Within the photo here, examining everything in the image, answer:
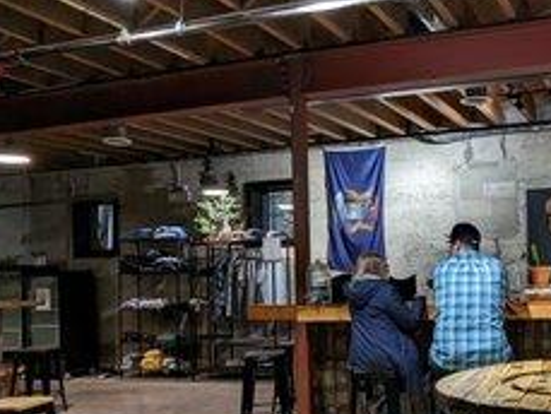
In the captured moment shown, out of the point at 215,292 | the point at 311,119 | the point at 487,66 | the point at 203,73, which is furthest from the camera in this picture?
the point at 215,292

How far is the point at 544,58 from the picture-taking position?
16.5 feet

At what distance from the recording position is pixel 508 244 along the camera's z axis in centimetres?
841

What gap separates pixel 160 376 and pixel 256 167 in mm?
3293

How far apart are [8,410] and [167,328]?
6.83m

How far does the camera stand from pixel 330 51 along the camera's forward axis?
19.5ft

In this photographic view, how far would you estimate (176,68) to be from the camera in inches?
271

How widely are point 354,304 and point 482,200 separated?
4424 mm

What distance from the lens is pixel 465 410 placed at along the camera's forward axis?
205 centimetres

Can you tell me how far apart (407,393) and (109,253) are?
7.60m

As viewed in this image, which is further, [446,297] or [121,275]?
[121,275]

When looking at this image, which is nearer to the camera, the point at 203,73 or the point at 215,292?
the point at 203,73

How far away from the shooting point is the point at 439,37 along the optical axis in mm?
5466

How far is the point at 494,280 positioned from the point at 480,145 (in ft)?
15.8

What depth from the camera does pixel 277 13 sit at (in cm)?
473

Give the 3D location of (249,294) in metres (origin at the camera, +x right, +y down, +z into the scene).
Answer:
(-0.32, 1.27, 10.28)

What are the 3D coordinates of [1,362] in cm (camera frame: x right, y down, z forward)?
(-328, 196, 961)

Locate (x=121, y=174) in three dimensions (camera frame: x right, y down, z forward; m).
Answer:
(-2.25, -0.48, 11.60)

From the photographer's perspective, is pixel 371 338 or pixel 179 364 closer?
pixel 371 338

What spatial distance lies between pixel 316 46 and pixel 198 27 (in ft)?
4.17

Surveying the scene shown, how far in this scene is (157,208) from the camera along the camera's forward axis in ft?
37.0

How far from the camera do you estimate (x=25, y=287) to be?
11.5m

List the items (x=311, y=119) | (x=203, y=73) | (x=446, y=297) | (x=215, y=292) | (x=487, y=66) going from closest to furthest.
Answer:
(x=446, y=297)
(x=487, y=66)
(x=203, y=73)
(x=311, y=119)
(x=215, y=292)
